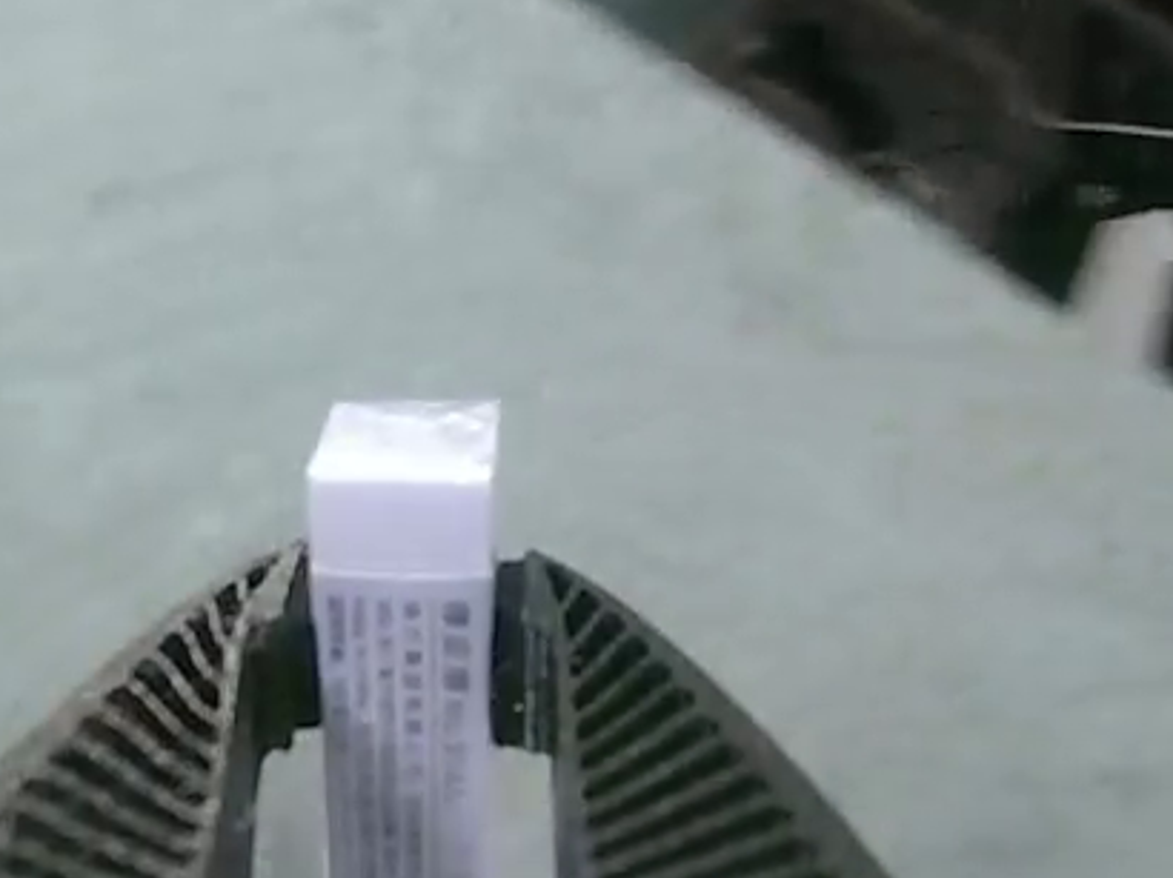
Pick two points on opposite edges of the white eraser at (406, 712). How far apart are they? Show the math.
Actual size ≈ 1.7 cm
Edges: (324, 712), (487, 712)
Size in the image = 487 − 324 = 163 px
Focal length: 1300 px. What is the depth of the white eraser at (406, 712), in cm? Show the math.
Distance from the camera = focal length × actual size ÷ size in the image = 1300 × 1.7 ÷ 163 = 13.6 cm
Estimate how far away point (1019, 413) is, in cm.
45.0
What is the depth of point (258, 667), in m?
0.120
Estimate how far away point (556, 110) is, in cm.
46.3
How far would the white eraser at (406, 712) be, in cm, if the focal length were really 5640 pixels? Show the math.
Distance from the camera = focal length × actual size ÷ size in the image = 5640 × 1.7 ÷ 163 = 58.8 cm
